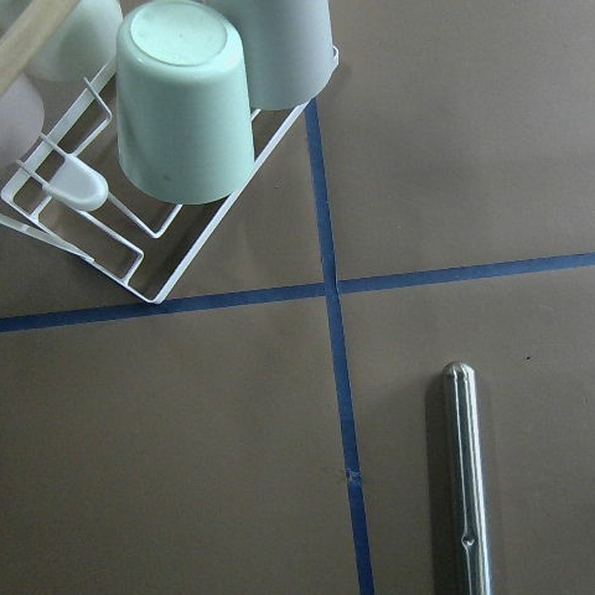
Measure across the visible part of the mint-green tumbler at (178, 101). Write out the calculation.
True span: about 6.3 cm
Edge pixels: (118, 103), (248, 100)
Apparent span = sqrt((248 - 118)^2 + (103 - 100)^2) = 130 px
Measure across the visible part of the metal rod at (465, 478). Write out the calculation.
True span: about 2.0 cm
Edge pixels: (453, 480), (483, 477)
Apparent span = sqrt((483 - 453)^2 + (480 - 477)^2) = 30 px
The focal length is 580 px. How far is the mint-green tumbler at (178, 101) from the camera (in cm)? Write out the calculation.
Distance = focal length * true span / apparent span = 580 * 6.3 / 130 = 28.1 cm
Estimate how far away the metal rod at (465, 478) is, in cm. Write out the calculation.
Distance = focal length * true span / apparent span = 580 * 2.0 / 30 = 38.7 cm
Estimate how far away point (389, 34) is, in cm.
43.6
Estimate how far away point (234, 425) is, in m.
0.40
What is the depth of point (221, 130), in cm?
29.2
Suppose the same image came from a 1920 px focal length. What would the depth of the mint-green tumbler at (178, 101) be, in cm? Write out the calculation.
Distance = focal length * true span / apparent span = 1920 * 6.3 / 130 = 93.0 cm
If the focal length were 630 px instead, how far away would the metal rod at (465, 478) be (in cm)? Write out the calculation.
Distance = focal length * true span / apparent span = 630 * 2.0 / 30 = 42.0 cm
